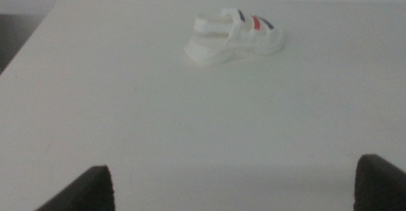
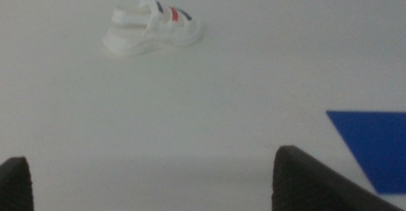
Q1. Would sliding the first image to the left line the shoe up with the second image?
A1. yes

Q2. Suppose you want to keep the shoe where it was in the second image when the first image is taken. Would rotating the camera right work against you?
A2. no

